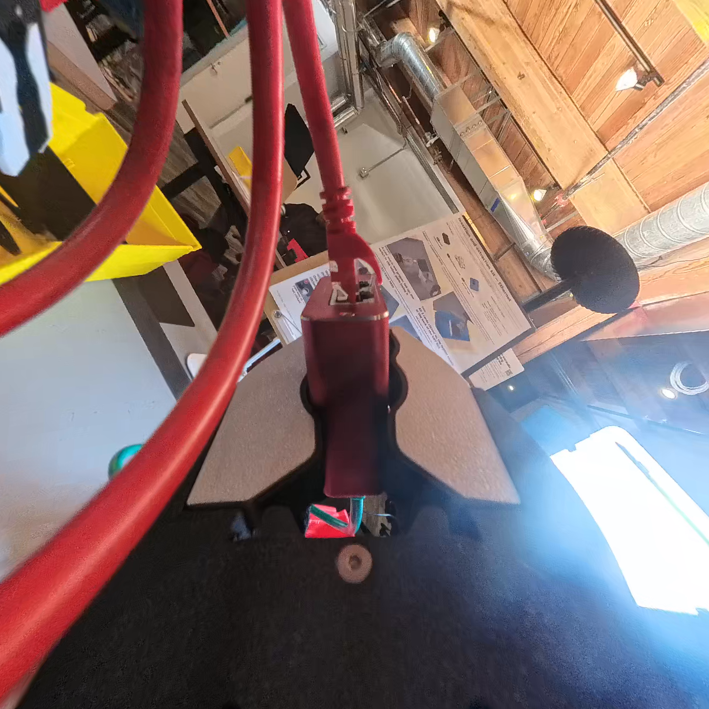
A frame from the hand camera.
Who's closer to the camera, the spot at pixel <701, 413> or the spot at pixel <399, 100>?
It looks like the spot at pixel <701, 413> is nearer.
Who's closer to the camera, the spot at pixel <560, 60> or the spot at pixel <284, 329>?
It looks like the spot at pixel <284, 329> is nearer.
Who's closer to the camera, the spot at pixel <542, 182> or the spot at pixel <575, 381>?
It looks like the spot at pixel <542, 182> is nearer.
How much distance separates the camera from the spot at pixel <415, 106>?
12.4 ft from the camera.
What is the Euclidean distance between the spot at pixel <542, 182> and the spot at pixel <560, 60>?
Roughly 3.6 ft.
